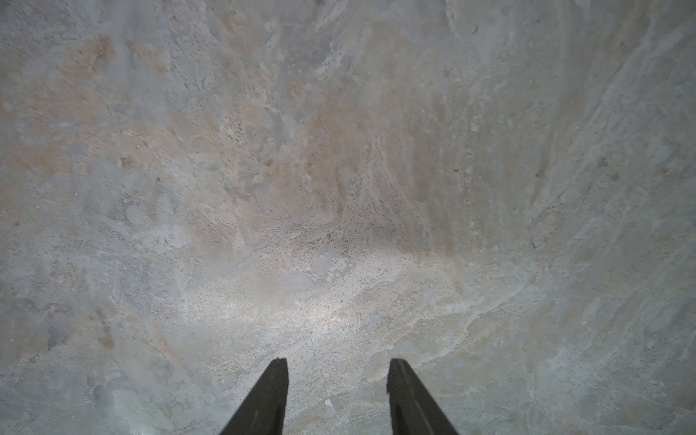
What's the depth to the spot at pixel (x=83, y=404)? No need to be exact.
It's roughly 19cm from the lens.
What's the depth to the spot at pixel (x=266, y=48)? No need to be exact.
It's roughly 15cm from the lens.
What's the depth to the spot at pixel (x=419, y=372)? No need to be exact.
It's roughly 19cm from the lens.
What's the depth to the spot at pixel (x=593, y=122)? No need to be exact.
It's roughly 16cm from the lens.
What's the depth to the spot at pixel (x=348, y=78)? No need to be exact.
It's roughly 15cm from the lens.
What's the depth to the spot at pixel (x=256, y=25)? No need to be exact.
It's roughly 15cm from the lens.
